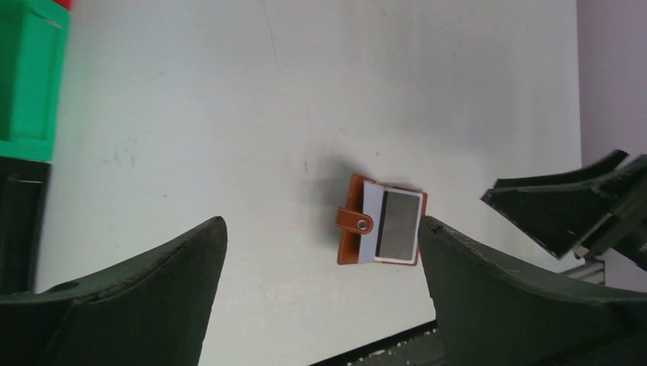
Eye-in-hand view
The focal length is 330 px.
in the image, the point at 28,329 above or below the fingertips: below
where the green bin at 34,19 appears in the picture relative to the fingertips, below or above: above
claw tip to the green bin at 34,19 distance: 26.6 cm
